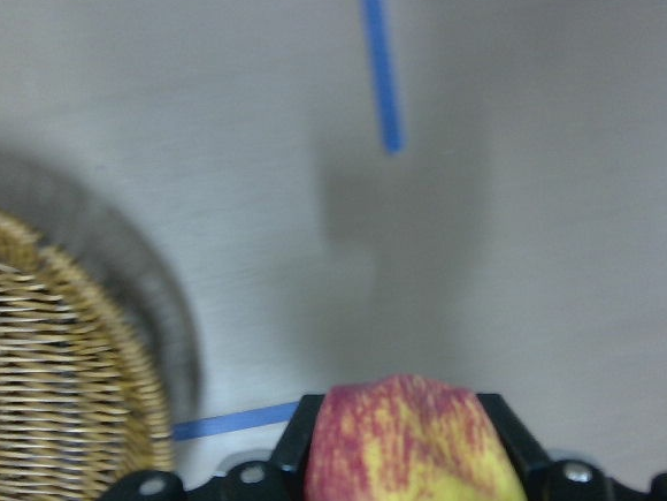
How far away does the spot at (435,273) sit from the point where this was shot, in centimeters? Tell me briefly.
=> 27.4 cm or so.
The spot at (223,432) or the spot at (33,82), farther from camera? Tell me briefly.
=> My answer is the spot at (223,432).
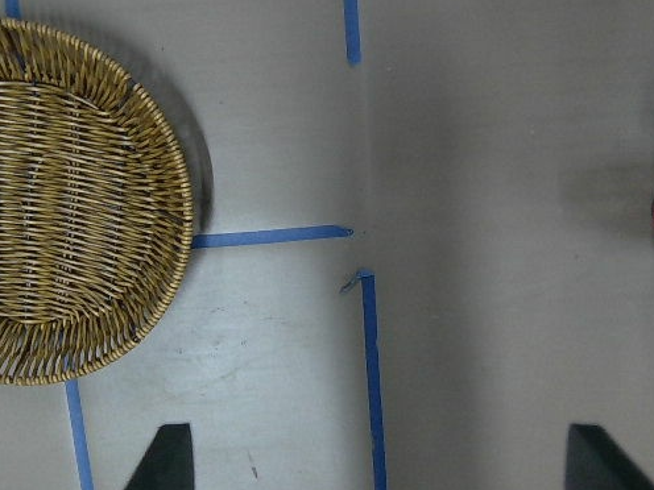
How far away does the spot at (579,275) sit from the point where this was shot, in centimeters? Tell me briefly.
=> 47.5 cm or so.
